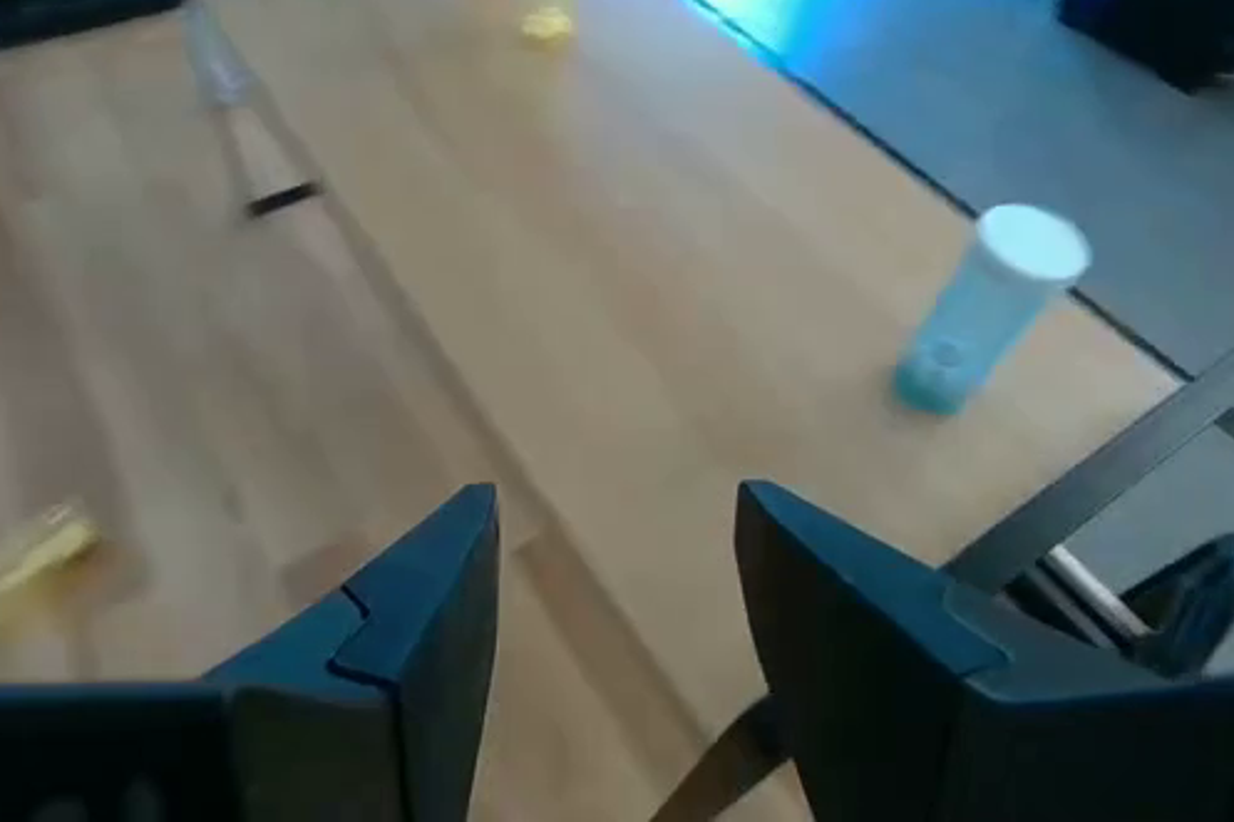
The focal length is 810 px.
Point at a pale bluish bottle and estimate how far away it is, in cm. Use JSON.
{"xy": [974, 311], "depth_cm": 20.9}
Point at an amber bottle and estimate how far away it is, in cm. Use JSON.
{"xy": [6, 572], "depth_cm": 33.9}
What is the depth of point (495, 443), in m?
0.228
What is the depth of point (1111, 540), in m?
1.345
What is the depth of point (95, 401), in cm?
39.3
